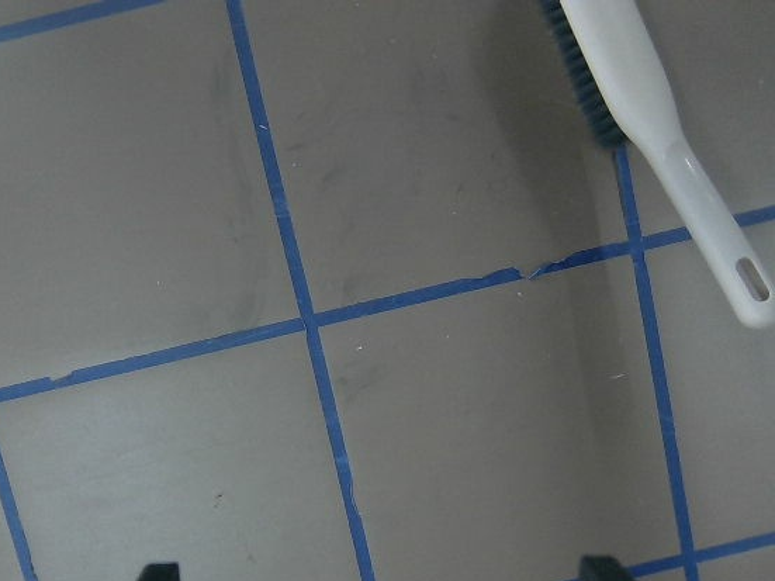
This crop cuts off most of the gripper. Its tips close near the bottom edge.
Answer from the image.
Input: How far away along the pointing direction is the brush handle near <733, 260> from the gripper fingertips?
Output: About 23 centimeters.
Input: With depth held fixed, what translation aligns the gripper with the brush handle near <733, 260>?
Output: Right: 23 centimeters and up: 8 centimeters.
